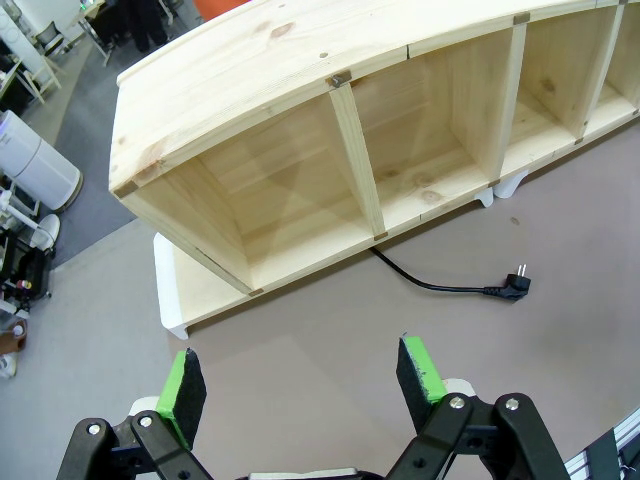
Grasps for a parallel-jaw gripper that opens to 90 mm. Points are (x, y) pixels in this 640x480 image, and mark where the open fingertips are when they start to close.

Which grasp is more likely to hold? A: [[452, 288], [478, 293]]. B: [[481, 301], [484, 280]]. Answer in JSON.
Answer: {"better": "B", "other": "too_narrow"}

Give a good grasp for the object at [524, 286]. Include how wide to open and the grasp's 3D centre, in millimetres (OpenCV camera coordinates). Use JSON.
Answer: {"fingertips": [[459, 301], [461, 279]], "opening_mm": 32, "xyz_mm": [210, 60, 482]}

